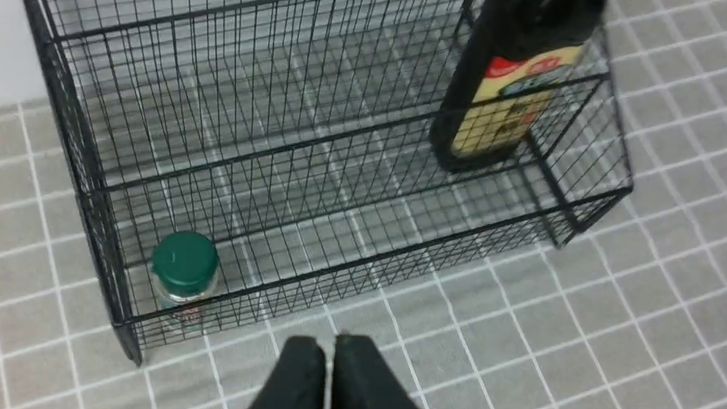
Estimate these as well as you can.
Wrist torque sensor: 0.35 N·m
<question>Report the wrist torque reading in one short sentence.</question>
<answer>The wrist torque reading is 0.35 N·m.</answer>
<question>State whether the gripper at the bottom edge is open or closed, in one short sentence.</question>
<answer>The gripper is closed, or very nearly so.</answer>
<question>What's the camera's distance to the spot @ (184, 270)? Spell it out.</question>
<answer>forty-one centimetres</answer>
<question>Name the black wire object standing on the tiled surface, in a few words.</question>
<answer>A wire rack or basket</answer>
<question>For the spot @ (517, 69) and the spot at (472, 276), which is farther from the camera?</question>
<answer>the spot at (472, 276)</answer>
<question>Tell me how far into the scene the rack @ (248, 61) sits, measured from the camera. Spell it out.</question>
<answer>sixty-six centimetres</answer>
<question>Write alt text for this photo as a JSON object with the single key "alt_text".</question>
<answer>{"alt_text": "A black wire rack on a tiled surface, holding a dark container with a yellow and red label and a small jar with a green lid, seen from above a robot gripper."}</answer>
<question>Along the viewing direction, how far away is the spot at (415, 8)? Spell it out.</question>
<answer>seventy centimetres</answer>
